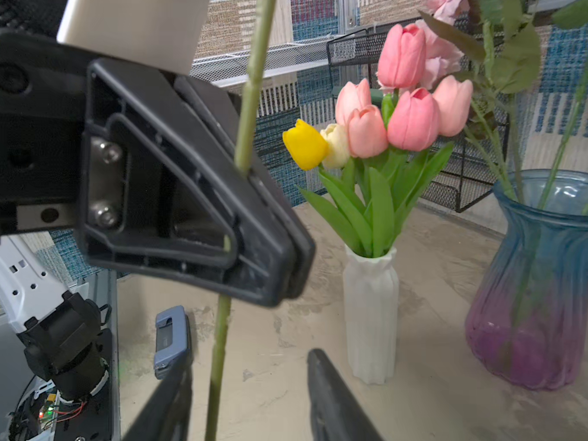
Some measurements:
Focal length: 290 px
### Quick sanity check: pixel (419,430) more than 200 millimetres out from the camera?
yes

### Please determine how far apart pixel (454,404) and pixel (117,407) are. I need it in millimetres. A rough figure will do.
Roughly 443 millimetres in a straight line.

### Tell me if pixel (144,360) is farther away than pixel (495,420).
yes

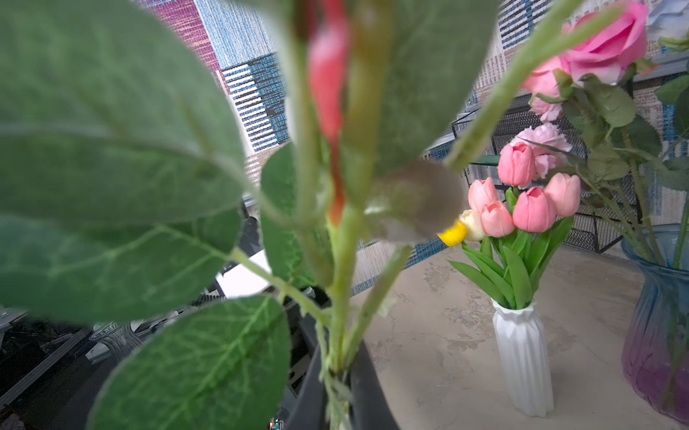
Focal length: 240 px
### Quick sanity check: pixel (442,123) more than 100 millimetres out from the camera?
no

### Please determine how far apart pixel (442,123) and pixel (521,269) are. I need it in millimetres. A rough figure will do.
Roughly 311 millimetres in a straight line.

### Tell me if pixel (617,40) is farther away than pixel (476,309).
no

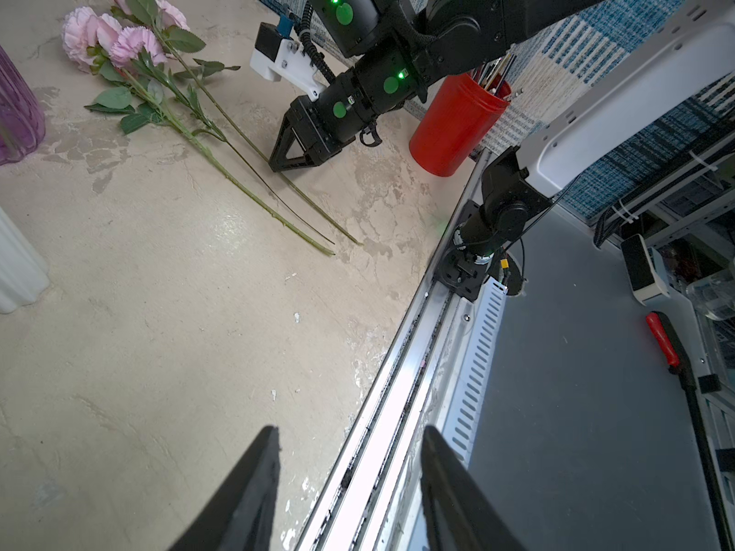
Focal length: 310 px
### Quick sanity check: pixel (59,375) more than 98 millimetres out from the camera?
yes

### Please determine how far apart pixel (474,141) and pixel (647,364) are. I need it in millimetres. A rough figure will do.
Roughly 453 millimetres in a straight line.

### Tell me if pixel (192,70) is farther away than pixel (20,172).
yes

